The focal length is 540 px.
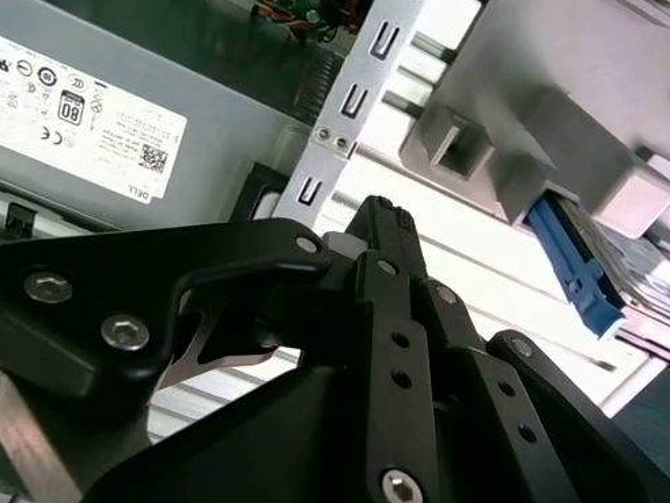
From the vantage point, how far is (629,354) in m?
0.456

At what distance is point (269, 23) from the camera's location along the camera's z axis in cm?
32.6

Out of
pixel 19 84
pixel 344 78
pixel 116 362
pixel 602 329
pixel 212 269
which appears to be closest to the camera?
pixel 116 362

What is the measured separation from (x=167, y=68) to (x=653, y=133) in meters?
0.310

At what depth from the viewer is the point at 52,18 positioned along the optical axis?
0.190m

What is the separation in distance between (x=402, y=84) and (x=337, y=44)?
53 millimetres

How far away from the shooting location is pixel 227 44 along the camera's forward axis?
24.7 centimetres

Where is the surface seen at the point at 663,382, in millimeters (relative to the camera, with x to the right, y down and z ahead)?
(957, 382, 1530)

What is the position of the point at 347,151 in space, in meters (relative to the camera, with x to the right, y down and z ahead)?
(0.004, -0.036, 0.194)

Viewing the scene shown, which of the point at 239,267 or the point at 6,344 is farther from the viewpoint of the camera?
the point at 239,267

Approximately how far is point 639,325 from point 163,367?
24.2cm

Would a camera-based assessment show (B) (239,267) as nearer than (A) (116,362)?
No

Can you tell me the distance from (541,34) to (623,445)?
11.53 inches

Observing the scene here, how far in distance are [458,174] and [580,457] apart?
25.4 centimetres

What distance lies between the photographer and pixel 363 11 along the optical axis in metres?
0.182

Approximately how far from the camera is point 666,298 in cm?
27.0

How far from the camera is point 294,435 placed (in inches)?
2.93

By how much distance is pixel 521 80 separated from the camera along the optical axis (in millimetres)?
340

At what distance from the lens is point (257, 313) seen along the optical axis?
11.0 centimetres

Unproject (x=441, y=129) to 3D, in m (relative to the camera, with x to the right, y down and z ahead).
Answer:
(0.066, -0.075, 0.334)

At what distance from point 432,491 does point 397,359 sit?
0.084 feet

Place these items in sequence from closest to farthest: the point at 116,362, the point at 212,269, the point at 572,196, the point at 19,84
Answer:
the point at 116,362, the point at 212,269, the point at 19,84, the point at 572,196
